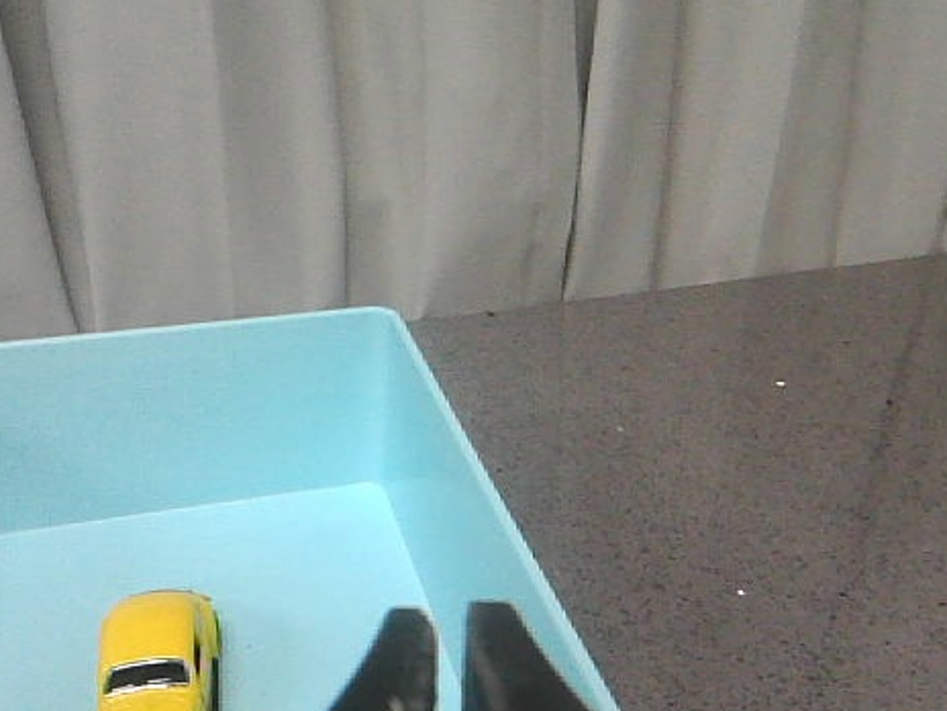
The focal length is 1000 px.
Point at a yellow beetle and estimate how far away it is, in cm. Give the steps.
Location: (158, 707)
Edges: (96, 706), (217, 706)
Size in pixels = 217 − 96 = 121 px
Real size ≈ 4.3 cm
Distance = focal length × real size ÷ size in pixels = 1000 × 4.3 ÷ 121 = 35.5 cm
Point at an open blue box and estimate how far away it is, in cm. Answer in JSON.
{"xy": [476, 470], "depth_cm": 37.2}
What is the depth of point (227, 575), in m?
0.472
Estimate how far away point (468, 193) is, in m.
0.675
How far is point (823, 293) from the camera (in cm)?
78.4
